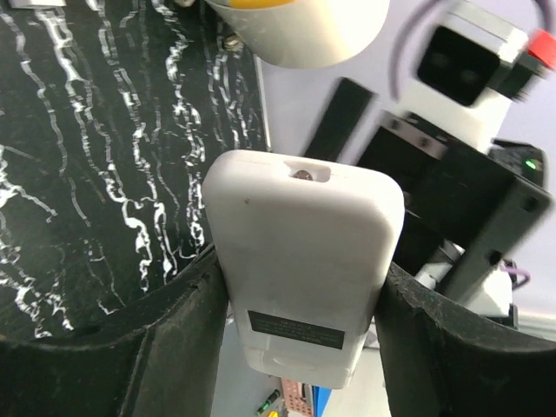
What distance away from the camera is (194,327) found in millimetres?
99

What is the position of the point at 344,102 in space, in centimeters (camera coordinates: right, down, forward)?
(3.6, -5.8, 20.3)

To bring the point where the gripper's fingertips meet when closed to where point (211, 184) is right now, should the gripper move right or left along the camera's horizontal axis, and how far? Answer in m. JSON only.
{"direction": "left", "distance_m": 0.026}

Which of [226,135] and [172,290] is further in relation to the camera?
[226,135]

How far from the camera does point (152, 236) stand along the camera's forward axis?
48.2cm

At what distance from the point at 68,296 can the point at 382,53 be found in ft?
2.04

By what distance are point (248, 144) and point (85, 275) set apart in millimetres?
385

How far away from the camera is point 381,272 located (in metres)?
0.11

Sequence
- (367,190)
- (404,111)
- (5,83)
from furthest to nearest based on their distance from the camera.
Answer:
(5,83), (404,111), (367,190)

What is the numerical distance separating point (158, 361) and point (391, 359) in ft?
0.21

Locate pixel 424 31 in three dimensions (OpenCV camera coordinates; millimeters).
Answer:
(255, -308, 635)

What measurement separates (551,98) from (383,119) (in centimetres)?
56.1

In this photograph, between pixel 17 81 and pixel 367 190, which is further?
pixel 17 81

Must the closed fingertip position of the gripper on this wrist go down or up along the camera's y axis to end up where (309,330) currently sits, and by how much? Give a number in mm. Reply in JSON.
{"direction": "down", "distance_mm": 26}

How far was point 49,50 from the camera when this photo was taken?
348 millimetres

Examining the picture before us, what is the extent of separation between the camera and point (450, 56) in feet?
0.62

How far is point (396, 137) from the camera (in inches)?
8.67

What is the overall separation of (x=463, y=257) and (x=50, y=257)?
35.1 centimetres

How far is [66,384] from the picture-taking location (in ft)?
0.17

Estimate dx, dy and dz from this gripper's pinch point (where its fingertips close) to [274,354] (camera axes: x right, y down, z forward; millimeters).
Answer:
(-10, 43, 9)

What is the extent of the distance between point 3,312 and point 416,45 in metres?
0.69

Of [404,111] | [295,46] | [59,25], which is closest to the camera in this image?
[404,111]

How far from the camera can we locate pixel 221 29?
1.945ft

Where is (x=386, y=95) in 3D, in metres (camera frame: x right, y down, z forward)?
(0.208, -0.216, 0.708)

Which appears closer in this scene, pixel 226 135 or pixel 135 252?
pixel 135 252

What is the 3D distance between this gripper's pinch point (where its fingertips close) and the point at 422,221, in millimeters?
104

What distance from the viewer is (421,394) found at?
7.8cm
